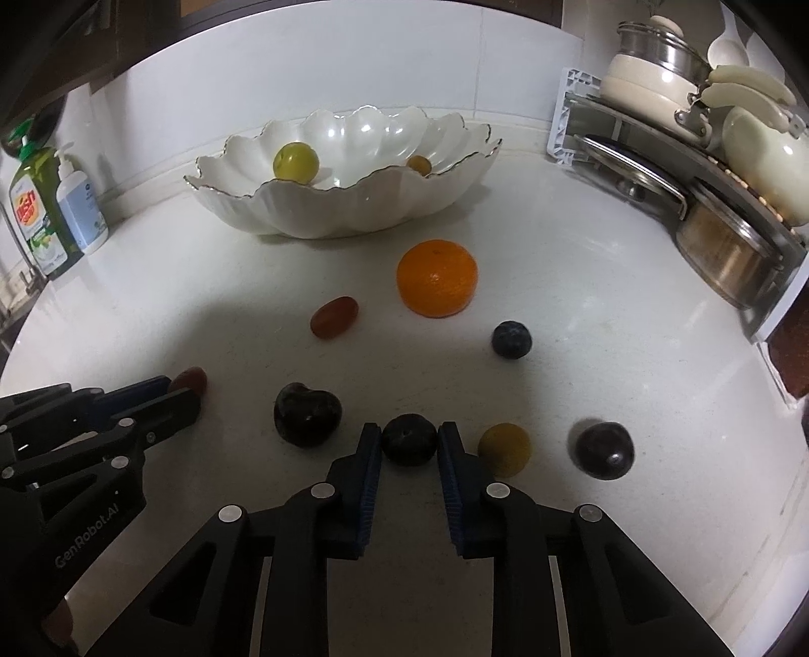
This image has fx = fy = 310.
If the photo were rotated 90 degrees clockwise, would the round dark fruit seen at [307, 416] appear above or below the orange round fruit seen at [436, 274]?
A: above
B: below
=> A
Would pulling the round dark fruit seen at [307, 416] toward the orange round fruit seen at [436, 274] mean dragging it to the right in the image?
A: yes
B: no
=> A
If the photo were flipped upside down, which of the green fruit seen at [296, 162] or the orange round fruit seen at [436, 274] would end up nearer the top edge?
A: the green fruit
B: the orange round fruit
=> B
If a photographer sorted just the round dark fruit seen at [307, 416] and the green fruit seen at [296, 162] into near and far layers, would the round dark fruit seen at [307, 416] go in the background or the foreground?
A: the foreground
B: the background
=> A
